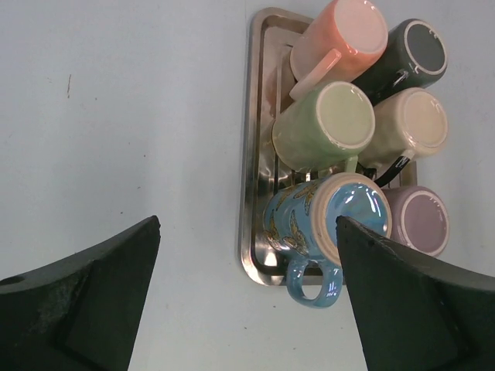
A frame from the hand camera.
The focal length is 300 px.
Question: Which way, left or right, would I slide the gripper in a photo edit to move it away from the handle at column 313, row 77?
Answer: left

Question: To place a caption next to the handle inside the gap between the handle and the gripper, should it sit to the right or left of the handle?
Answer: left

